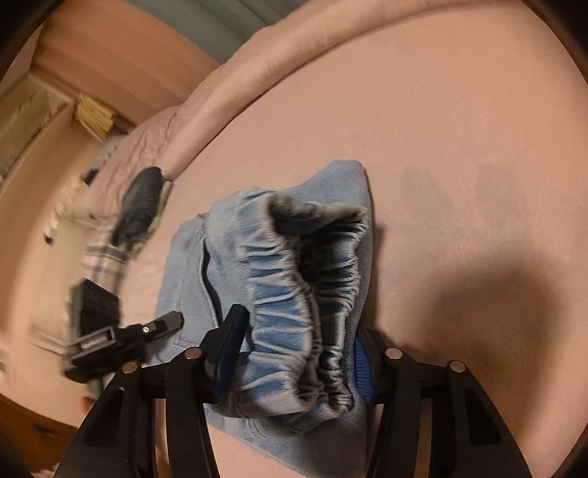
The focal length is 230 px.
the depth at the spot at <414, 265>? 93 millimeters.
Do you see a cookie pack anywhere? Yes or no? No.
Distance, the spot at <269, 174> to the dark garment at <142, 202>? 521 millimeters.
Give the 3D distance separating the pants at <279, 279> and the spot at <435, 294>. 66 millimeters.
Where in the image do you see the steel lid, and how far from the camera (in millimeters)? Not in frame.
